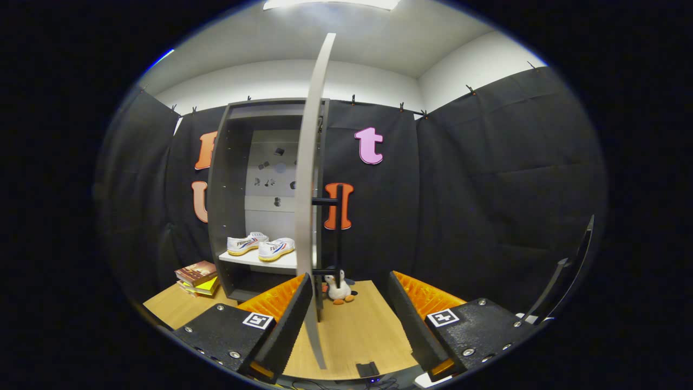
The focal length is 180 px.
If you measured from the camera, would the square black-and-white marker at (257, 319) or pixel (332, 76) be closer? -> The square black-and-white marker at (257, 319).
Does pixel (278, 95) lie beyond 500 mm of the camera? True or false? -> True.
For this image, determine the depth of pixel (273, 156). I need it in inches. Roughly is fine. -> Roughly 29 in.
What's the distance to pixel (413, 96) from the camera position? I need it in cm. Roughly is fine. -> Roughly 145 cm.
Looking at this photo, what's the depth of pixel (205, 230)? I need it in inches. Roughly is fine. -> Roughly 32 in.
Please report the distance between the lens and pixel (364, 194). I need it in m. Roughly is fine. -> Roughly 0.98 m.
